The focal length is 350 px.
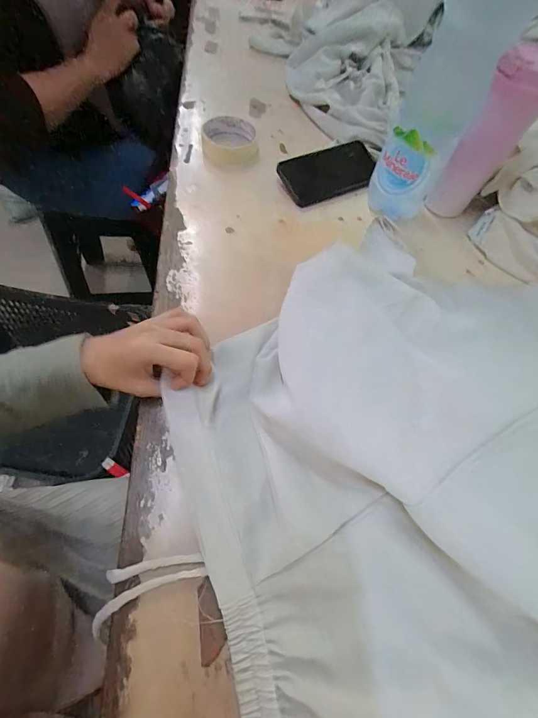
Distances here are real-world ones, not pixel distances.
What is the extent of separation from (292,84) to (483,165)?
36.9cm

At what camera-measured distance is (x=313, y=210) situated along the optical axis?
20.21 inches

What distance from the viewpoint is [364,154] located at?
0.542 meters

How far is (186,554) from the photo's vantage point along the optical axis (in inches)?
11.20

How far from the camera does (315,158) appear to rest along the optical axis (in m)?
0.522

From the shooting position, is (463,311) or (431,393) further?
(463,311)

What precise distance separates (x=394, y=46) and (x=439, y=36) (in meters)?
0.469

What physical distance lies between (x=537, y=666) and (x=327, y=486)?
197 mm

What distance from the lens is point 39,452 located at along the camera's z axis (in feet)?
1.991

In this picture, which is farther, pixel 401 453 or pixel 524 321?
pixel 524 321

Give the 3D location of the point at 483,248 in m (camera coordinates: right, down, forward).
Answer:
(0.299, -0.154, 0.489)

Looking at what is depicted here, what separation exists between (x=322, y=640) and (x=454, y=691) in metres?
0.095

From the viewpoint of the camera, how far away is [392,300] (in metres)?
0.393

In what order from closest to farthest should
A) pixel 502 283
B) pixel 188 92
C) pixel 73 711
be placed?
pixel 73 711, pixel 502 283, pixel 188 92

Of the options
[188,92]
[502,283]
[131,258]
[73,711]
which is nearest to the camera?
[73,711]

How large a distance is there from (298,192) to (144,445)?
41.1 cm

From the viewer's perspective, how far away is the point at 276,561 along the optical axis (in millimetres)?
281

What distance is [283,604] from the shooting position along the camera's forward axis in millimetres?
273

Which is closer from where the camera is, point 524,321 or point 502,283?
point 524,321

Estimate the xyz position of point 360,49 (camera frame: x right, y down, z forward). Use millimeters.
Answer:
(164, -553, 626)

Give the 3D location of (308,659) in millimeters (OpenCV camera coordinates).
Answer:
(29, 222, 258)

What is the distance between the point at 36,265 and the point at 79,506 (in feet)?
5.365

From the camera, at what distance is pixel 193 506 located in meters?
0.304
